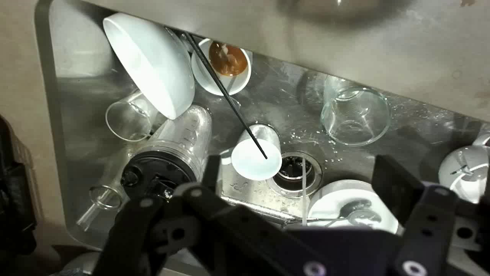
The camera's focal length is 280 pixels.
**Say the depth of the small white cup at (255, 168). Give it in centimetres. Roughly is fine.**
50cm

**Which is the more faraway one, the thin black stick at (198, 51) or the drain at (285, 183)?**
the drain

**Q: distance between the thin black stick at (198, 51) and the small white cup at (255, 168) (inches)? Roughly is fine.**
9in

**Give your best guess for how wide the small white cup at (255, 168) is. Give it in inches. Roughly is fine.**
3in

